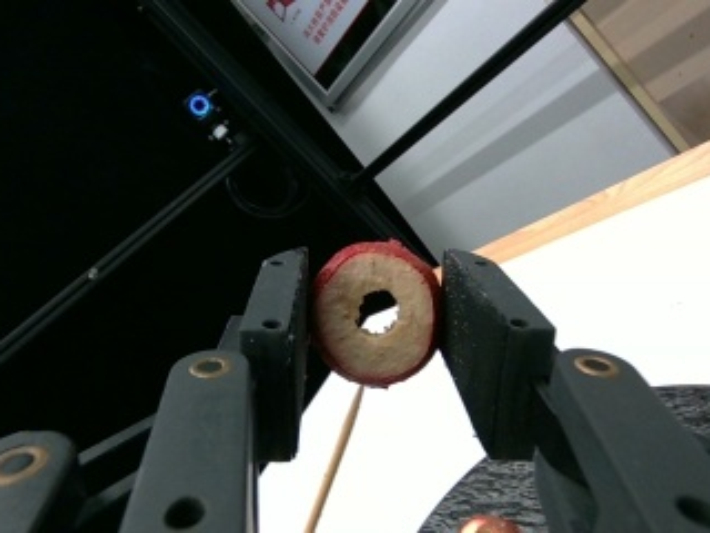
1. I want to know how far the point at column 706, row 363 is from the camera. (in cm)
21.6 centimetres, roughly.
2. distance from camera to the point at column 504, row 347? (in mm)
Its depth is about 74 millimetres.
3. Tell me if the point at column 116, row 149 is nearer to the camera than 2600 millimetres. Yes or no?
Yes.
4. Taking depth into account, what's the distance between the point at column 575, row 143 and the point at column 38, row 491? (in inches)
~62.7 inches
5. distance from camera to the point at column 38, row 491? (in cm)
The point at column 38, row 491 sits about 4.8 centimetres away.
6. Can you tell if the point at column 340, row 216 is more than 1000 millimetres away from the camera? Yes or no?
Yes.
